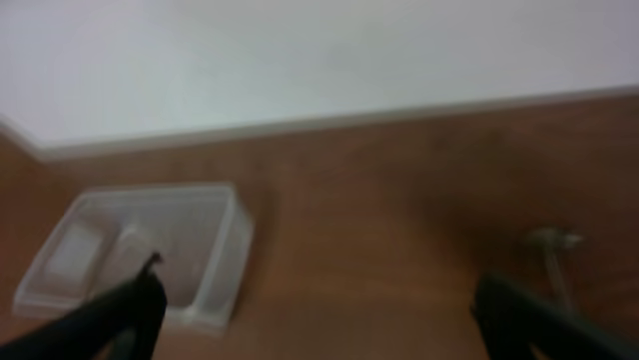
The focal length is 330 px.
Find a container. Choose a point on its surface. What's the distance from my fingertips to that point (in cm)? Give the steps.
Where the fingertips would meet: at (315, 297), depth ~ 9.5 cm
Container: at (187, 223), depth ~ 57.2 cm
Forward = object depth - fingertip depth = 57.2 - 9.5 = 47.7 cm
Right of the fingertips ~ -22.9 cm
Down from the fingertips ~ 4.5 cm
Distance = sqrt(forward**2 + right**2 + down**2) = sqrt(47.7**2 + (-22.9)**2 + 4.5**2) = 53.1 cm
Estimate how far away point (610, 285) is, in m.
0.360
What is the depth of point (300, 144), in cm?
64.2
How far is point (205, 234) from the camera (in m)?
0.567
